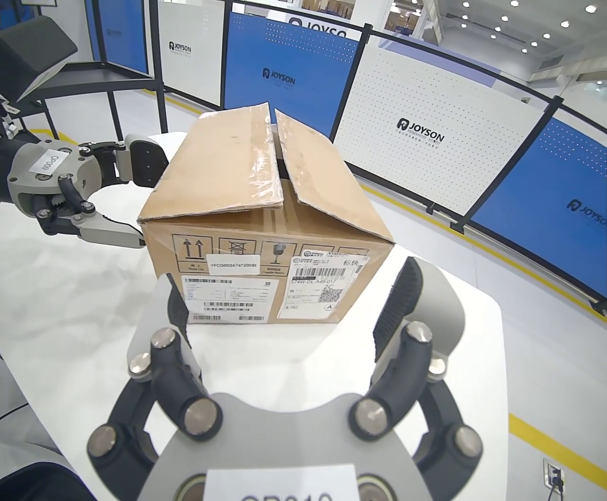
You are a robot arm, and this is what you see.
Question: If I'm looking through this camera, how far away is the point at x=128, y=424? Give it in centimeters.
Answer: 6.9 centimeters

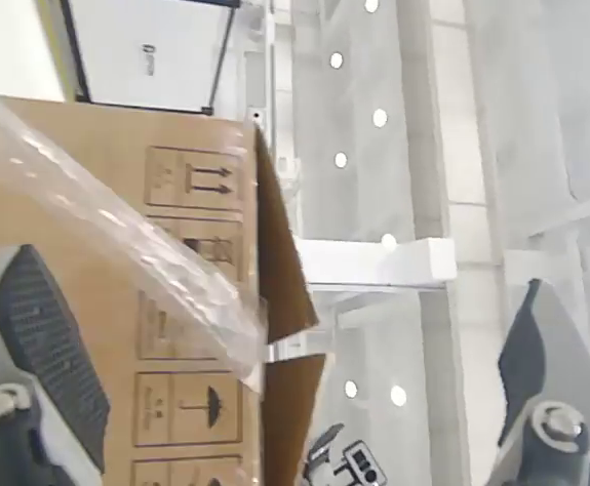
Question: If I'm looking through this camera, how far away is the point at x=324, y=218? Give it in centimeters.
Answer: 701.8 centimeters

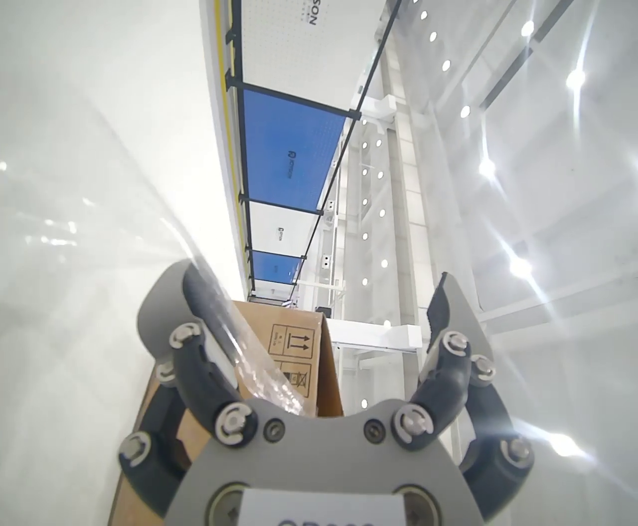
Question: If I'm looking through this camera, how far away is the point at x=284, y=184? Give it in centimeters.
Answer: 295.2 centimeters

